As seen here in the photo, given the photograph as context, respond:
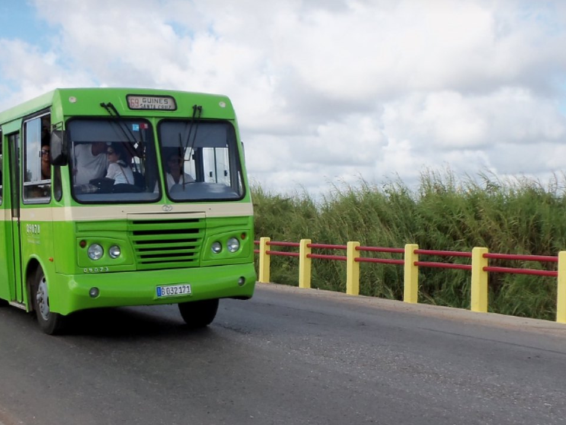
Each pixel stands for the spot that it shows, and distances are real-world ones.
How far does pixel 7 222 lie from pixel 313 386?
5.45 m

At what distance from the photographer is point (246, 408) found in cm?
612

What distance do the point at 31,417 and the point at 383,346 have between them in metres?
4.17

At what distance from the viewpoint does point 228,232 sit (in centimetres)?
923

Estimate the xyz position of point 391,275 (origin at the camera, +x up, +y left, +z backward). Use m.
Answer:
(-1.28, -2.22, -16.99)

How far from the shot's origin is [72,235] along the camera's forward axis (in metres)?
8.38

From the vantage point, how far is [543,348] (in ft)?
30.0

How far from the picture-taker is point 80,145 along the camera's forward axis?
8693 millimetres

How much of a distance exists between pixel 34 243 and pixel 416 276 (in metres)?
7.42

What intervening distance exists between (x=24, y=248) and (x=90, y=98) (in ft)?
7.42

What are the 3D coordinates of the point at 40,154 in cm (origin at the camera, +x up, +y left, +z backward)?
(67, 278, -917)

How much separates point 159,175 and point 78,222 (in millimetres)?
1065

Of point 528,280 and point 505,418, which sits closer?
point 505,418

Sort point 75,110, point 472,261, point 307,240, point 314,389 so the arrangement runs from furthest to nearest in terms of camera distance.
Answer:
1. point 307,240
2. point 472,261
3. point 75,110
4. point 314,389

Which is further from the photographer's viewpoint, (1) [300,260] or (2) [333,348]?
(1) [300,260]

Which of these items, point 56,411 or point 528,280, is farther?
point 528,280

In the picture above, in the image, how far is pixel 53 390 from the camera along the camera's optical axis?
6.72 m

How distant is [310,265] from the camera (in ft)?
59.1

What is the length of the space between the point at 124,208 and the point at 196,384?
247 cm

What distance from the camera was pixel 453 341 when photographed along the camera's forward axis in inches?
372

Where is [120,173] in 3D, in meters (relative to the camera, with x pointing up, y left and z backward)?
(0.42, 1.78, -8.81)

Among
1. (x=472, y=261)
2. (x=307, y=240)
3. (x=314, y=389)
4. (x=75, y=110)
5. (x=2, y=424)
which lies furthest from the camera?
(x=307, y=240)

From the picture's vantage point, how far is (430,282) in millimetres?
16277
